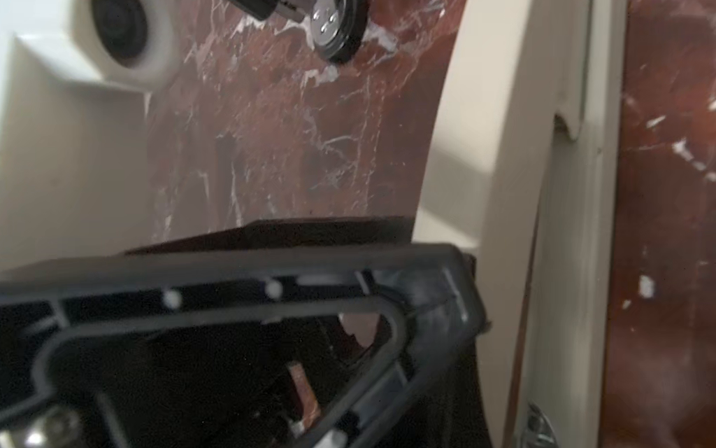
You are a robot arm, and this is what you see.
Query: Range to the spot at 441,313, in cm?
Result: 7.9 centimeters.
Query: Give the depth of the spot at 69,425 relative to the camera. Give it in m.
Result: 0.086 meters.
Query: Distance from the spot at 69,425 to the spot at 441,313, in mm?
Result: 60 millimeters.
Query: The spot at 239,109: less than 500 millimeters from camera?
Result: Yes.
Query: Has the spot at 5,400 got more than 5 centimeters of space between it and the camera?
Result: Yes.
